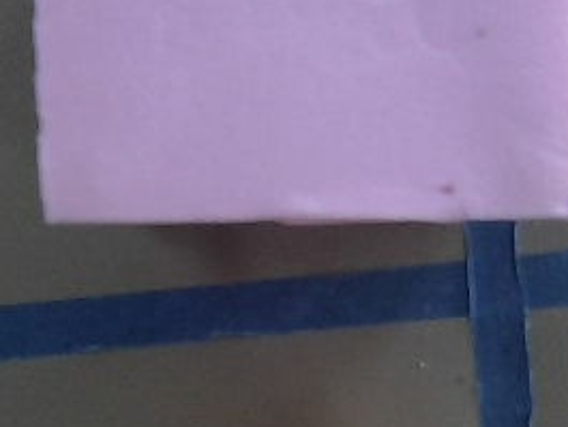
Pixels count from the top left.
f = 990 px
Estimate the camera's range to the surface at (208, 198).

Roughly 11.5 cm from the viewpoint.

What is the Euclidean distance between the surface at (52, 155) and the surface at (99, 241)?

About 6.0 cm apart.

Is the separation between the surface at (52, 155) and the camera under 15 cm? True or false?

True

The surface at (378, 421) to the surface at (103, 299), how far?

Around 5.3 cm.

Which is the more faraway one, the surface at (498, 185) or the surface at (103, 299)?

The surface at (103, 299) sits farther back.

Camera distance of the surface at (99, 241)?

Looks like 17.3 cm.

